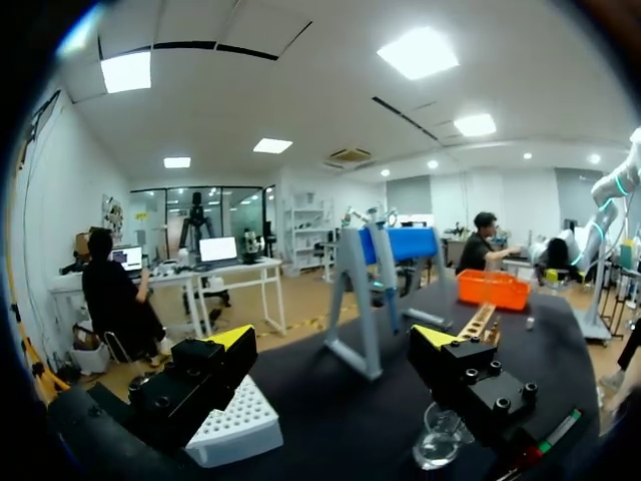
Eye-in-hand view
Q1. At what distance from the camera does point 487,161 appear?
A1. Point 487,161 lies at roughly 3.550 m from the camera.

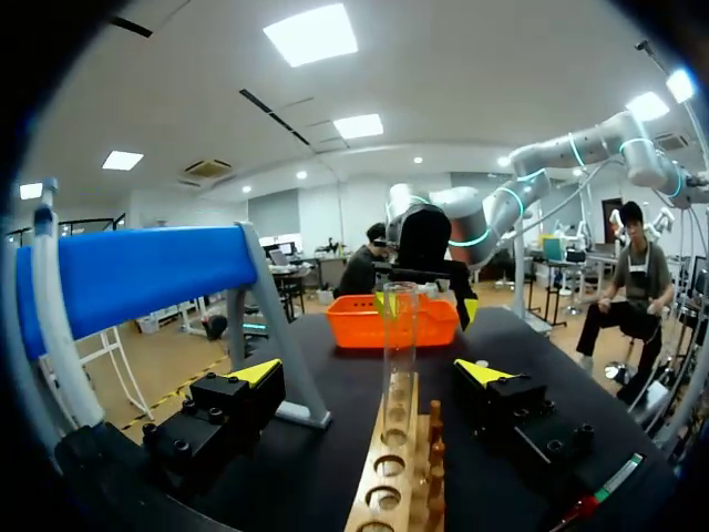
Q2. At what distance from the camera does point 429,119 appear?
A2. Point 429,119 lies at roughly 2.594 m from the camera.

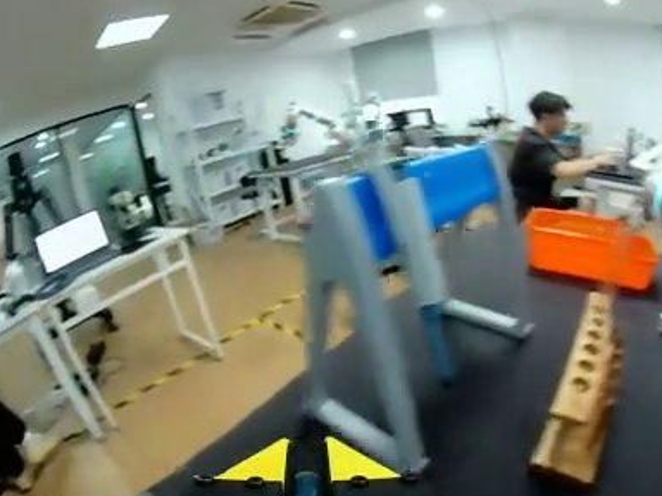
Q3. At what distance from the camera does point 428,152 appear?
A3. Point 428,152 lies at roughly 2.471 m from the camera.

